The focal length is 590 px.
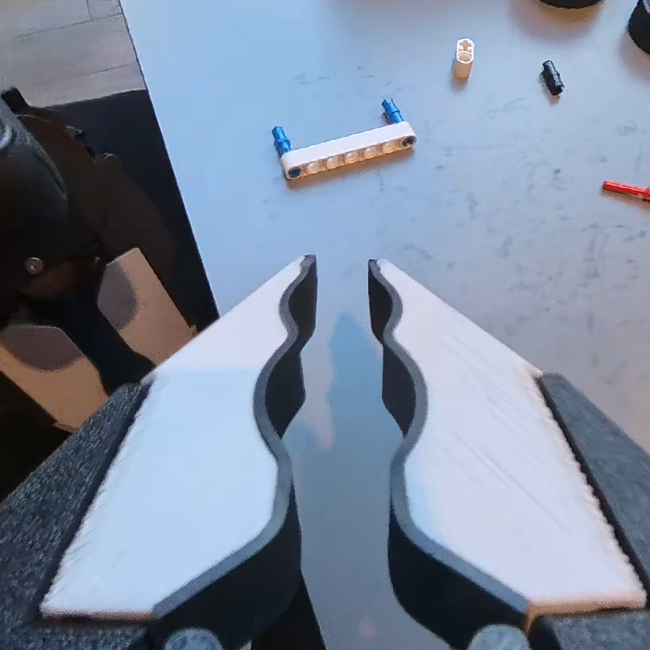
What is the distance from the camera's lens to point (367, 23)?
0.904ft

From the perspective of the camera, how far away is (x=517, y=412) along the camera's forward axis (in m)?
0.09

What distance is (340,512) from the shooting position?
179 mm

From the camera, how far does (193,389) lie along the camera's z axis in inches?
3.73

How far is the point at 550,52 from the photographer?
0.27m

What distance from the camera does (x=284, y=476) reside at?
3.10 inches

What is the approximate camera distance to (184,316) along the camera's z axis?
232 millimetres

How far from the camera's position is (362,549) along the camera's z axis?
174 millimetres

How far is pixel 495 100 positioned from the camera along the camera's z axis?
0.828ft
